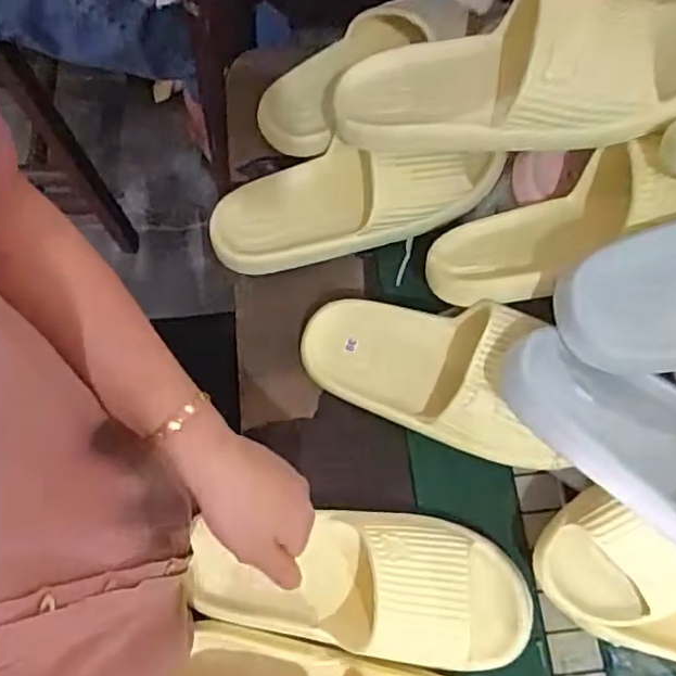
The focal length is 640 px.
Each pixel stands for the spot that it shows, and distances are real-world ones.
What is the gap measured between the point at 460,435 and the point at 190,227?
0.811 m

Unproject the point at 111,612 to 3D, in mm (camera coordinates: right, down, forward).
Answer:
(-119, 144, 313)

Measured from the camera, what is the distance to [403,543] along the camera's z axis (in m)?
0.461

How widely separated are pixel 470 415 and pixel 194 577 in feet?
0.785

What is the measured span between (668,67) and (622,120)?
0.047 m

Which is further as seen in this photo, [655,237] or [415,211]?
[415,211]

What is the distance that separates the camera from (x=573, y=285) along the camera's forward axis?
1.468 feet

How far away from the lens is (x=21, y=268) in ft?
1.102

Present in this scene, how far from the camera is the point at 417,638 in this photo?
17.70 inches

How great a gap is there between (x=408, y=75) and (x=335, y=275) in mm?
169

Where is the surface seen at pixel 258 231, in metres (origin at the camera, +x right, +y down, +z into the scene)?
(-0.071, -0.092, 0.569)

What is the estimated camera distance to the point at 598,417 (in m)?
0.433

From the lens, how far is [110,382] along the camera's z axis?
0.373 m

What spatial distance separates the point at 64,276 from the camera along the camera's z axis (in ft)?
1.132

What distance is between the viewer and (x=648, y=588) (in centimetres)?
45.4

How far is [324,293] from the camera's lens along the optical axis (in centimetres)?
58.3

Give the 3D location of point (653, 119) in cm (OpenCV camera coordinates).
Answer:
(21.4, -14.7, 48.3)

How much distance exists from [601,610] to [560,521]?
70mm

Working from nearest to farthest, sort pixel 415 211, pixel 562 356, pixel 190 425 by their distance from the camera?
pixel 190 425
pixel 562 356
pixel 415 211

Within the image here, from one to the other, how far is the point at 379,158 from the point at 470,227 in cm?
9.4

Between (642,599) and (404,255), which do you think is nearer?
(642,599)

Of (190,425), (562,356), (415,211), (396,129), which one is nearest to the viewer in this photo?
(190,425)
